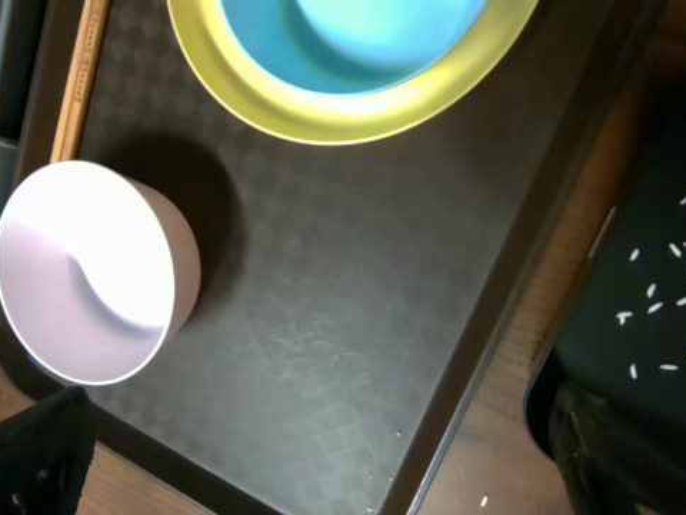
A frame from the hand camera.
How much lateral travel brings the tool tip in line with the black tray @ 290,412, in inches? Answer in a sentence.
The TCP must translate sideways to align with the black tray @ 290,412, by 0.5 inches left.
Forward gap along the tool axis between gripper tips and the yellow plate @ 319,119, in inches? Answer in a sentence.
Measured along the approach axis, the fingertips are short of the yellow plate @ 319,119 by 6.7 inches.
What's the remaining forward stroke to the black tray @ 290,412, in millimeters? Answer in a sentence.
For the fingertips to be even with the black tray @ 290,412, the arm must advance 135 millimeters.
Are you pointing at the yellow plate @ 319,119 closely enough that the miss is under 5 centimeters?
yes
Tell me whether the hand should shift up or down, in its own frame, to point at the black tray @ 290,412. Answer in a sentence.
For pointing at the black tray @ 290,412, the required vertical shift in the gripper frame is down.
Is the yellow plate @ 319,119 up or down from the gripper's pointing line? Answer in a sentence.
In the tool frame, pointing straight at the yellow plate @ 319,119 requires the gripper to move up.
